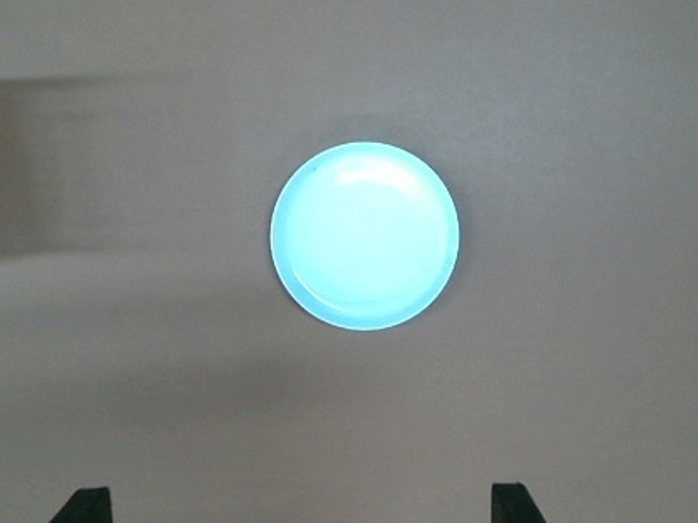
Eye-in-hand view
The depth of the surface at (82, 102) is 634 millimetres.
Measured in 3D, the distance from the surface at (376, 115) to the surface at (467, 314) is 219 millimetres.
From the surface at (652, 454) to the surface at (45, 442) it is 634 millimetres.
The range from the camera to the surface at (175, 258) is 649 millimetres.
